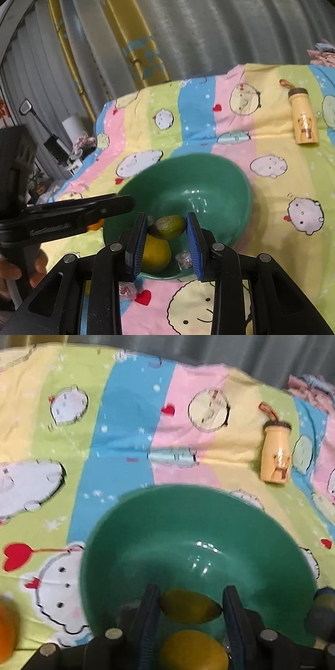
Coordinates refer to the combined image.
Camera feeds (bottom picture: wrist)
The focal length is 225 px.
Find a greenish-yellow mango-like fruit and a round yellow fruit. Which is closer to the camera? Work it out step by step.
Greenish-yellow mango-like fruit: pixel (190, 605), depth ≈ 11.1 cm
Round yellow fruit: pixel (194, 657), depth ≈ 14.8 cm
Depths: 11.1 < 14.8
Closer: greenish-yellow mango-like fruit
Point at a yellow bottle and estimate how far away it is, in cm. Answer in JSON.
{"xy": [275, 455], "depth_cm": 42.9}
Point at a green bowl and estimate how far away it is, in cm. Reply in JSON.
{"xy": [135, 549], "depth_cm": 23.3}
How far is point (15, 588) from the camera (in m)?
0.173
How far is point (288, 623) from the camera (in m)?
0.195
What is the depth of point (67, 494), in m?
0.281
